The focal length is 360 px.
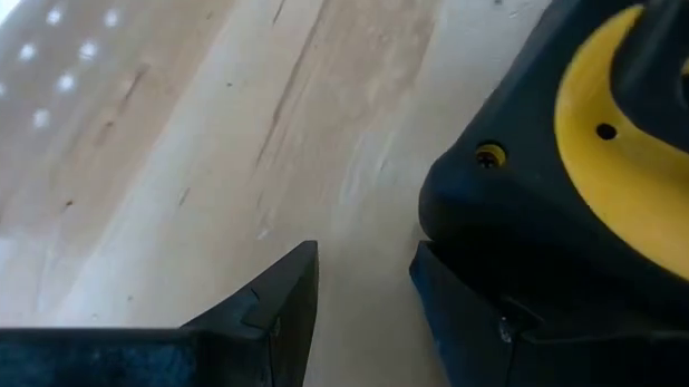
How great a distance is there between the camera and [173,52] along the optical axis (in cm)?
13.0

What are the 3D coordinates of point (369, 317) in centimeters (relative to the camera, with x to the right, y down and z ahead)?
(0.7, 3.3, 9.5)

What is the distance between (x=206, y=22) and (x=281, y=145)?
58mm

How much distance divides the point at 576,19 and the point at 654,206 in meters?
0.04

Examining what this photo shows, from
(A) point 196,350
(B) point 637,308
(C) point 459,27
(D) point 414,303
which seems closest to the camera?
(A) point 196,350

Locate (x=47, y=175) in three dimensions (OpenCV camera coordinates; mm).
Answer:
(-103, -6, 123)

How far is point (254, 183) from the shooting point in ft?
0.37

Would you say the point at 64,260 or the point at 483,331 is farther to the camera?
the point at 64,260

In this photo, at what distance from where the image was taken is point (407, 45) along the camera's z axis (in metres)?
0.12

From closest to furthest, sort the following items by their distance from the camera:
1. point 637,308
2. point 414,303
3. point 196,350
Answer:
point 196,350 → point 637,308 → point 414,303

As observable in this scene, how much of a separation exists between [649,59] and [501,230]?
1.52 inches

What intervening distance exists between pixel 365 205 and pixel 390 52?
0.05 m

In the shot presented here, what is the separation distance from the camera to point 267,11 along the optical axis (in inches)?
5.07

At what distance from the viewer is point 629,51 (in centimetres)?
6.4

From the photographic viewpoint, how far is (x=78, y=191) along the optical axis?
11.9 centimetres

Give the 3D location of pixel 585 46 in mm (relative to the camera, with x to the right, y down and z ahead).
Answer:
(46, -28, 69)

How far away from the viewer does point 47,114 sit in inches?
5.14

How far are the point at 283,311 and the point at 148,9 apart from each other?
0.435 feet

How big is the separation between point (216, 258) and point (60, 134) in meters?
0.08

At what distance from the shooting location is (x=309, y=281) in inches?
3.36

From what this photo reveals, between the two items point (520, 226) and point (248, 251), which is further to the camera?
point (248, 251)

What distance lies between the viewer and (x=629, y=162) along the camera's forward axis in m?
0.06
